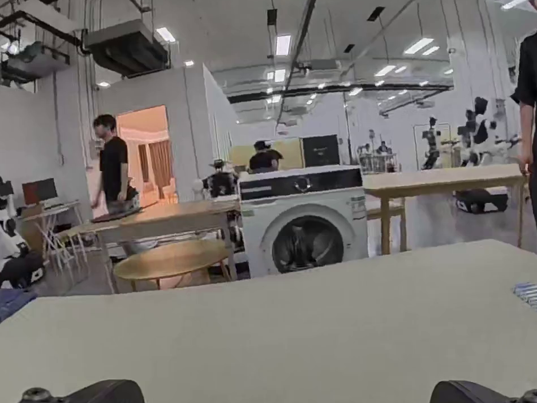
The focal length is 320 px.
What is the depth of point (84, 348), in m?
0.617
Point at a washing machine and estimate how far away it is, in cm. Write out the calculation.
Location: (305, 219)
Edges: (242, 226), (365, 213)
Apparent span = sqrt((365 - 242)^2 + (226 - 213)^2) = 124 px
Real span ≈ 58.0 cm
Distance from the camera = focal length * real span / apparent span = 320 * 58.0 / 124 = 149.7 cm
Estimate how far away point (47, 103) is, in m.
4.786
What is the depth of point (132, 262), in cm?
187.9
